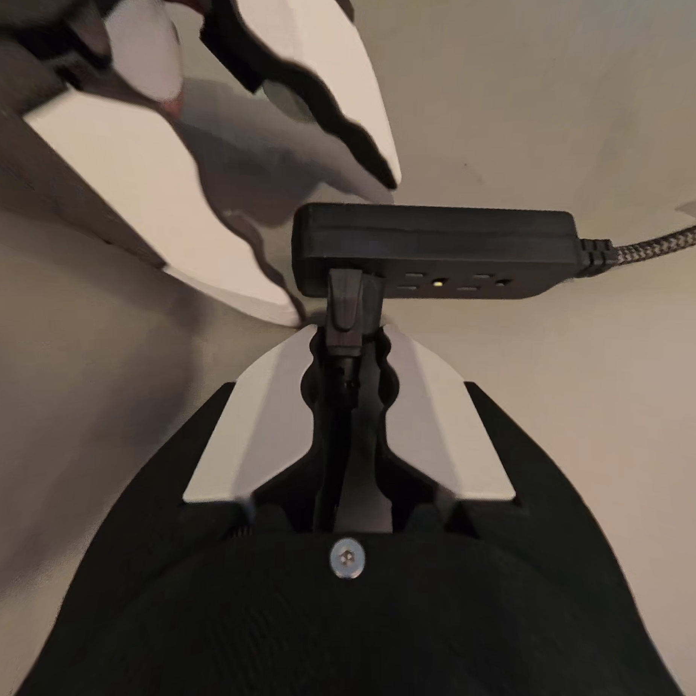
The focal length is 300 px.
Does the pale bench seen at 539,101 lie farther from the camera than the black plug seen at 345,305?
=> yes
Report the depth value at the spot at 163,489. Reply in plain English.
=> It's about 6.6 centimeters away.
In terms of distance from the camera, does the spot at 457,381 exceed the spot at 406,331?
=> no
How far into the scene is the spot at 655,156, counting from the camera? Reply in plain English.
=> 17.1 centimeters.
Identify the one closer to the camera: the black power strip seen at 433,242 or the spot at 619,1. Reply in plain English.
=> The black power strip seen at 433,242 is closer to the camera.
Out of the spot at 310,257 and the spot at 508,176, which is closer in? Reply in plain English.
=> Closer: the spot at 310,257
